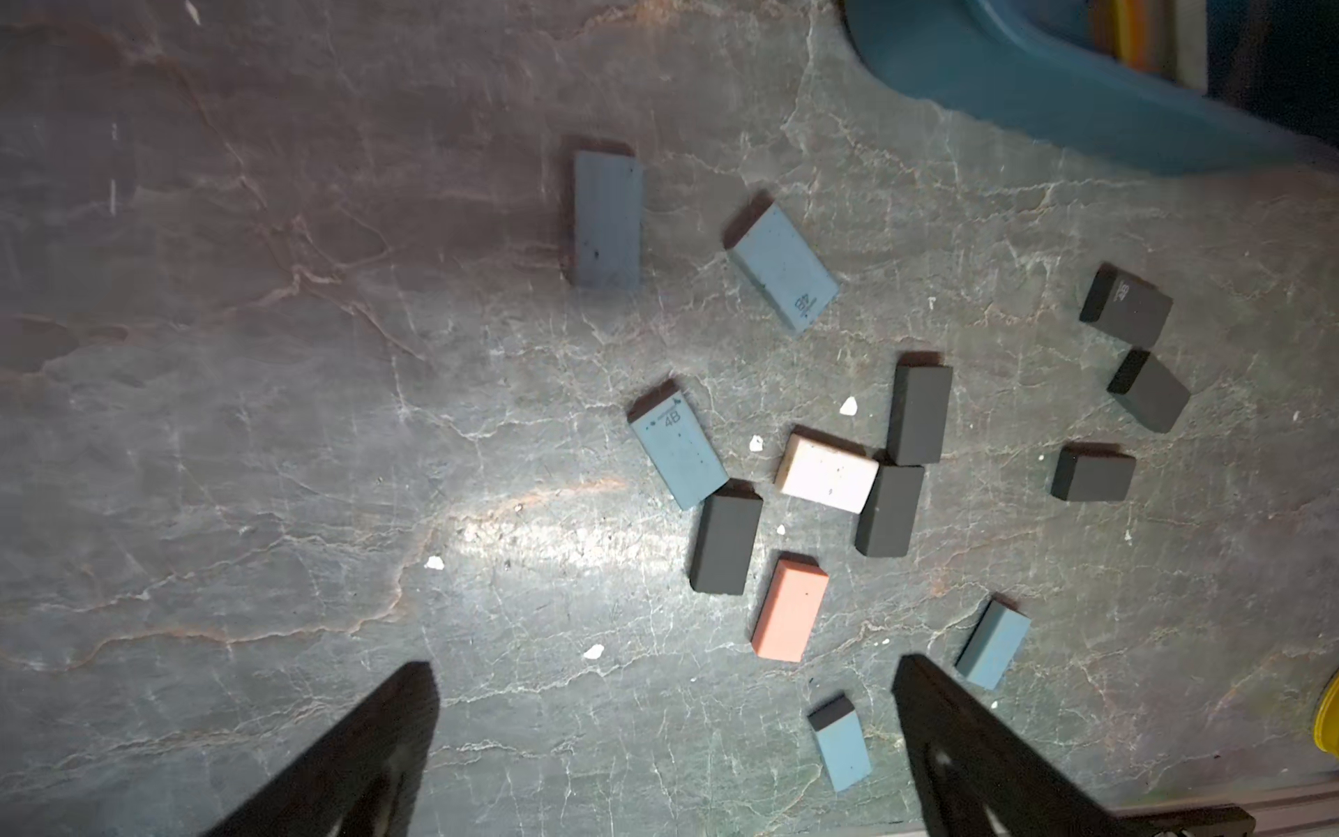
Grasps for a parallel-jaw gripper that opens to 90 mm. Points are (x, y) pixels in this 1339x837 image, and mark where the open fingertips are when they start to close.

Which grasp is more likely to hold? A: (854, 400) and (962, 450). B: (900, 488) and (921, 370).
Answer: A

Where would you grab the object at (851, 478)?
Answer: [[827, 521], [911, 338]]

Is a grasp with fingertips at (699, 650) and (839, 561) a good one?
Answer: No

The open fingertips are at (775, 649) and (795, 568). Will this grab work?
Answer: No

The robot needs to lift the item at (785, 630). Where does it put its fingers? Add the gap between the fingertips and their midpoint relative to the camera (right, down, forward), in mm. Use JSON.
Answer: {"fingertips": [[750, 598], [821, 612]], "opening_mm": 42, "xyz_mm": [61, 88, 233]}

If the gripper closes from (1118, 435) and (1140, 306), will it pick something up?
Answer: No

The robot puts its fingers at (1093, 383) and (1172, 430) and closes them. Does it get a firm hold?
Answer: Yes

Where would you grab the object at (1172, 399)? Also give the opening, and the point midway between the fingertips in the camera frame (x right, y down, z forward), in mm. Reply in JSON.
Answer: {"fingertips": [[1084, 414], [1172, 331]], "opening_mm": 67, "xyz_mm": [254, -22, 256]}

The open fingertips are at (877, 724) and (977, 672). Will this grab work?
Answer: No

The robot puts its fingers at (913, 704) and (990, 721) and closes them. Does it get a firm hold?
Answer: No

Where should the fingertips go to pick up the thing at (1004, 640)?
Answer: [[942, 681], [1029, 602]]

